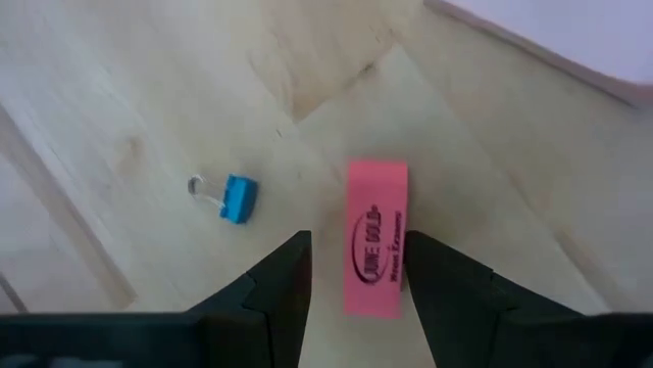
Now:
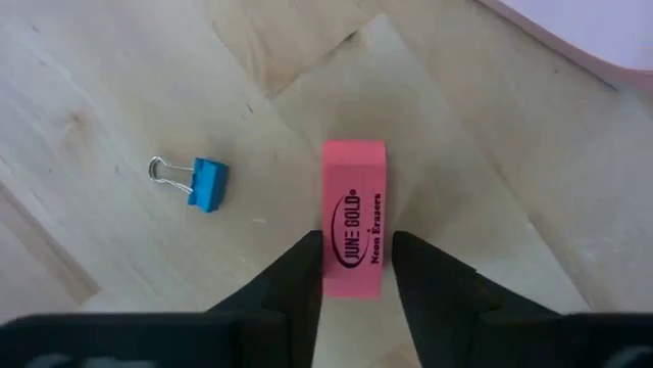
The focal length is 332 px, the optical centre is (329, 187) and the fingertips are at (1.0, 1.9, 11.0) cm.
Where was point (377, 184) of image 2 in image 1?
[397, 201]
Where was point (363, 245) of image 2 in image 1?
[383, 262]
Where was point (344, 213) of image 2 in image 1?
[365, 228]
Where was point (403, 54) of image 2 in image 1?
[419, 82]
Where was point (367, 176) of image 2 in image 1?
[389, 193]
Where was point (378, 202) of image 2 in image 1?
[398, 220]
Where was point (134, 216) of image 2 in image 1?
[173, 228]
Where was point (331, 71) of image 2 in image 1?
[351, 97]
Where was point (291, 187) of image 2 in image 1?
[312, 202]
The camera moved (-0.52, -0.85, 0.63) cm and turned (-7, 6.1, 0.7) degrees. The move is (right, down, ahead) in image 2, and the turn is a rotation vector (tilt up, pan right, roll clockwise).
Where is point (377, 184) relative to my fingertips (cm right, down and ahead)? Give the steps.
Same point in image 1: (397, 201)
Lens distortion: small
Without the rotation = (397, 201) rotated by (7, -6.1, -0.7) degrees = (361, 160)
Parallax in y = 160 − 184 = -24 px
Pixels from centre = 160 − 187 = -27 px
Depth = (focal length × move down − pixels from centre × move ahead) / parallax = (332 × (-0.85) − (-27) × 0.63) / (-24) = (-282.2 − (-17.01)) / (-24) = -265.19 / (-24) = 11.0 cm
Right of the camera = (x − centre x) × depth / focal length = (377 − 329) × 11.0 / 332 = 1.6 cm
Down from the camera = (y − centre y) × depth / focal length = (184 − 187) × 11.0 / 332 = -0.1 cm
Offset = (right, down, depth) − fingertips = (1.6, -0.1, 11.0) − (1.0, 1.9, 11.0) = (0.6, -2.0, 0.0) cm
If I closed now, would that point be between the fingertips? no
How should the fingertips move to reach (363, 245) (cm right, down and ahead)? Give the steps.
Same point in image 1: (383, 262)
Lens distortion: small
Without the rotation = (383, 262) rotated by (7, -6.1, -0.7) degrees = (347, 219)
Parallax in y = 219 − 245 = -26 px
Pixels from centre = 219 − 187 = 32 px
Depth = (focal length × move down − pixels from centre × move ahead) / parallax = (332 × (-0.85) − 32 × 0.63) / (-26) = (-282.2 − 20.16) / (-26) = -302.36 / (-26) = 11.6 cm
Right of the camera = (x − centre x) × depth / focal length = (363 − 329) × 11.6 / 332 = 1.2 cm
Down from the camera = (y − centre y) × depth / focal length = (245 − 187) × 11.6 / 332 = 2.0 cm
Offset = (right, down, depth) − fingertips = (1.2, 2.0, 11.6) − (1.0, 1.9, 11.0) = (0.2, 0.1, 0.6) cm
If I closed now, would that point be between the fingertips? maybe
